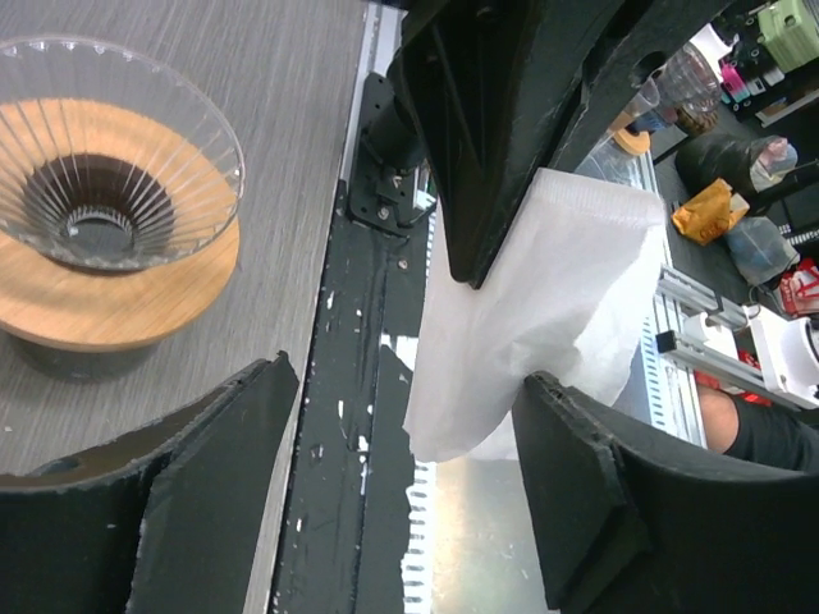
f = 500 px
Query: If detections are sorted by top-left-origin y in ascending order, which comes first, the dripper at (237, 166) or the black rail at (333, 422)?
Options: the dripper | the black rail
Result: the dripper
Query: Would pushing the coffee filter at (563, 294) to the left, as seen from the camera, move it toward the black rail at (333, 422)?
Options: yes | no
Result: yes
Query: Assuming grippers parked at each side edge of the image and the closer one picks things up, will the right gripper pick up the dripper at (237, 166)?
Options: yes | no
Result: no
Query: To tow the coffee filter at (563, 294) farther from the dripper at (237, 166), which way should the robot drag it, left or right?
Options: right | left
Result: right
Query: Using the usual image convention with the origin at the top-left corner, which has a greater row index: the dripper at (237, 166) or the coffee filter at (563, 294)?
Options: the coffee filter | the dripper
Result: the coffee filter
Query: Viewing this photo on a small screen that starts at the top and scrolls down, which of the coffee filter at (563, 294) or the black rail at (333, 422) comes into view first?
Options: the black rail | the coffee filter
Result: the coffee filter
